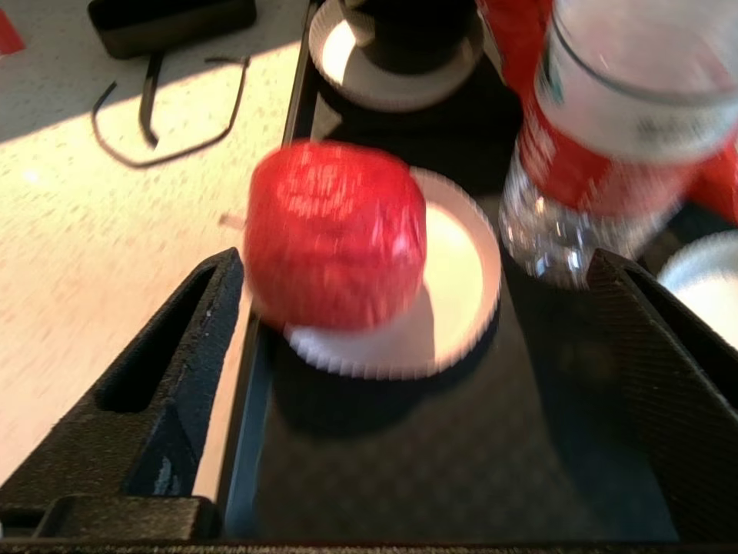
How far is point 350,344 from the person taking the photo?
0.794 feet

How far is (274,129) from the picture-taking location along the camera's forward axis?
0.319m

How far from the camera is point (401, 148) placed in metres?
0.298

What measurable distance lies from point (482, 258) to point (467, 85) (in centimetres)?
12.3

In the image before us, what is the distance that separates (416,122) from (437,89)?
2.5 centimetres

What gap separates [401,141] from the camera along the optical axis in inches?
11.83

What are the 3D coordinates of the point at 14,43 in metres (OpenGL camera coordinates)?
(-0.262, 0.173, -0.369)

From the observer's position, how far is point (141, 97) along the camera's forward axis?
0.336 meters

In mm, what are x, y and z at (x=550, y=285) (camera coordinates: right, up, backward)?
(90, -4, -246)

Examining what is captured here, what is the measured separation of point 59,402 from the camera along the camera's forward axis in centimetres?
24.4

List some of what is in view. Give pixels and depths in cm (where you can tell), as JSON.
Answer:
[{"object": "red label", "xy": [598, 153]}, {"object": "black cable", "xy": [147, 106]}, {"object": "black tray", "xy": [421, 462]}, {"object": "white paper plate", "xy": [456, 292], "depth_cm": 25.1}, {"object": "glossy red apple-like fruit", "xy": [336, 235]}]

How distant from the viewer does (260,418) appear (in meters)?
0.235

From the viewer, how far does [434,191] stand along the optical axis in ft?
0.881

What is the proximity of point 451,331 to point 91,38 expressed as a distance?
0.349 metres
